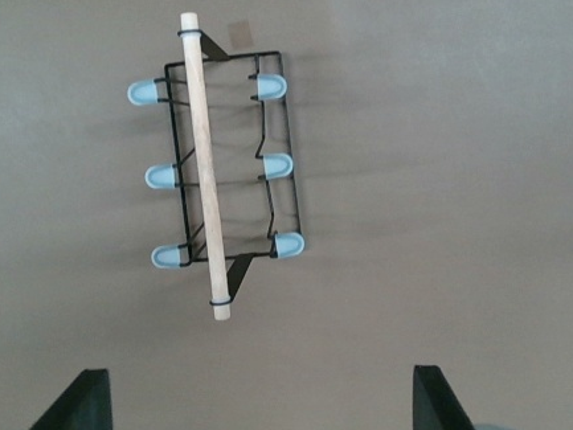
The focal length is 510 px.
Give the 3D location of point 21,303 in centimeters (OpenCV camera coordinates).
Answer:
(-31.7, 10.6, 62.5)

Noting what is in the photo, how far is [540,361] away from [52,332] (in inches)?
23.02

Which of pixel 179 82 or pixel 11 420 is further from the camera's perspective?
pixel 11 420

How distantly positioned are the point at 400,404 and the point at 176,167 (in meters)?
0.39

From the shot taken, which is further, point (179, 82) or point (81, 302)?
point (81, 302)

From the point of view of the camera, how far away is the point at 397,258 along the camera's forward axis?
1.960ft

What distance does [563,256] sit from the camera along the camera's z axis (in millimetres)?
588

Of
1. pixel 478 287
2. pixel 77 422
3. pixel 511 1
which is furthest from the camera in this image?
pixel 478 287

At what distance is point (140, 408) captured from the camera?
2.103 ft

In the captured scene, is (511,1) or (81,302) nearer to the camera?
(511,1)

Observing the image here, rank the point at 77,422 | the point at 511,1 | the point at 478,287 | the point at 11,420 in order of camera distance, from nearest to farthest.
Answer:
1. the point at 77,422
2. the point at 511,1
3. the point at 478,287
4. the point at 11,420

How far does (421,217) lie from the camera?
58.8cm

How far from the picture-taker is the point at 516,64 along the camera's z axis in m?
0.56

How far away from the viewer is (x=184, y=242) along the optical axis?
602 mm

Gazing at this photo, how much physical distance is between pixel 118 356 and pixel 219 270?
0.28 m

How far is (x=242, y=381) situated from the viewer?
2.067ft

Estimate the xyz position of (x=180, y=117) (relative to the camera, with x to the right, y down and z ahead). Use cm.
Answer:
(-12.0, -11.2, 58.0)

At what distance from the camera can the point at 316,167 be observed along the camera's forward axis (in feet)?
1.91

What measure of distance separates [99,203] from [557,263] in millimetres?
537

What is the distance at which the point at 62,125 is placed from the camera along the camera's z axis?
587mm

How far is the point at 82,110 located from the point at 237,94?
17.9 cm

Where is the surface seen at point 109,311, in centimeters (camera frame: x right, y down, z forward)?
(-21.1, 11.4, 62.2)

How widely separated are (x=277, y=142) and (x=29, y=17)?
31.3cm
